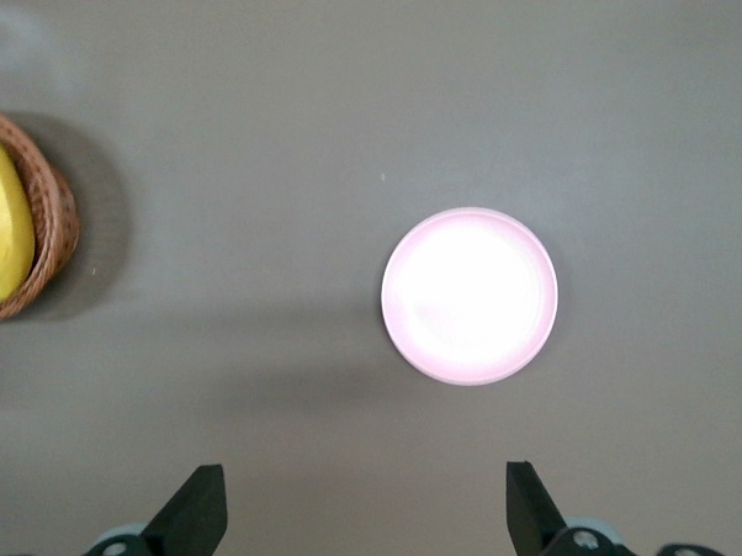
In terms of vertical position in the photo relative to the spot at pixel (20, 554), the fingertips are further up.
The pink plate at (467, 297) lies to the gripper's right.
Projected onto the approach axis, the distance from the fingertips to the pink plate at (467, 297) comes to 39 centimeters.
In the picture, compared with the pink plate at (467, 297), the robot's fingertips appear lower.
